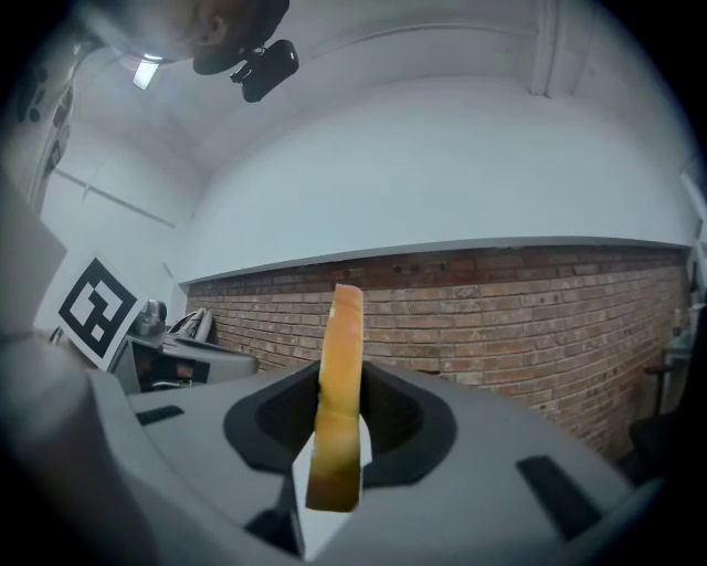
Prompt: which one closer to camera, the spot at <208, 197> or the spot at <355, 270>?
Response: the spot at <355, 270>

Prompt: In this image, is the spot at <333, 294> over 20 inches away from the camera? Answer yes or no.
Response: yes

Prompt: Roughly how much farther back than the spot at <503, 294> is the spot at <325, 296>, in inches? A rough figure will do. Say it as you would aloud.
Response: eleven inches

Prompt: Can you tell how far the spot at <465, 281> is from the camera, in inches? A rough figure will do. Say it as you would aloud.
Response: twenty-four inches

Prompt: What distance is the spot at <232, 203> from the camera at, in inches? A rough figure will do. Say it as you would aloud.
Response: forty-seven inches

